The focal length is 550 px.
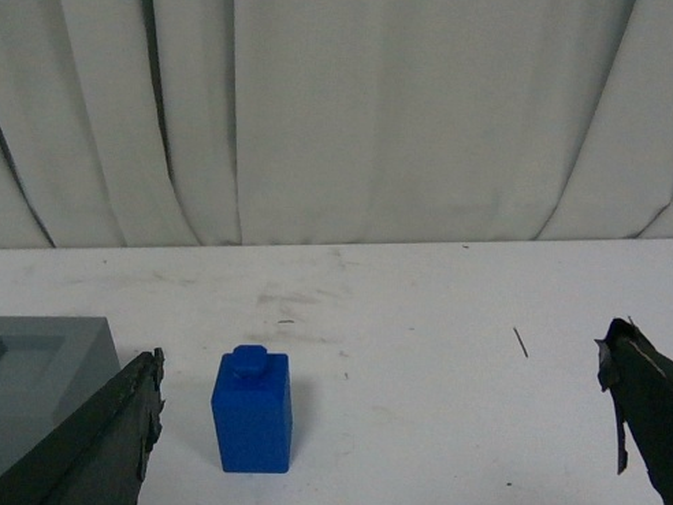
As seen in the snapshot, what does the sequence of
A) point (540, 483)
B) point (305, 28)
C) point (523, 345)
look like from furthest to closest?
1. point (523, 345)
2. point (305, 28)
3. point (540, 483)

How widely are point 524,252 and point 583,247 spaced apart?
0.070 metres

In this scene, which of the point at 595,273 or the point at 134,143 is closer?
the point at 134,143

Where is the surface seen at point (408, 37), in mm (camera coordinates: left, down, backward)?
(-62, -187, -467)

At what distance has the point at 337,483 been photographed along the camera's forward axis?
0.369m

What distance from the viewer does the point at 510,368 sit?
46.2cm

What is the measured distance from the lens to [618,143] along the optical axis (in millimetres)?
538

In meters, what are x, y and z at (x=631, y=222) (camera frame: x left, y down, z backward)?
(-0.329, -0.034, -0.615)

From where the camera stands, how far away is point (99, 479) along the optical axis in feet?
0.265

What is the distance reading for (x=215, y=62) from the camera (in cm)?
46.7

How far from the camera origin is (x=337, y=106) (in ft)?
1.645

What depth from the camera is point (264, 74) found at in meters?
0.474

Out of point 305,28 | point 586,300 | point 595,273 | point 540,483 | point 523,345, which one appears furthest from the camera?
point 595,273

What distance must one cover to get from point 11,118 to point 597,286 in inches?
23.27

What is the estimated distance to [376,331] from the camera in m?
0.499

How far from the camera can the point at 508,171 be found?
56.2 cm

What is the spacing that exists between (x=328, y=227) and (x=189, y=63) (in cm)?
22.9

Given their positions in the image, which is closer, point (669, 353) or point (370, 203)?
point (669, 353)

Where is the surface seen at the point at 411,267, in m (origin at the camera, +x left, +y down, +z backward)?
(-0.079, 0.016, -0.583)

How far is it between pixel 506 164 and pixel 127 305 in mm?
403

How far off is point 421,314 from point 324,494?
0.681ft

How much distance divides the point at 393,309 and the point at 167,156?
26.6 centimetres

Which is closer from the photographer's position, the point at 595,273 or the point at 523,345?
the point at 523,345
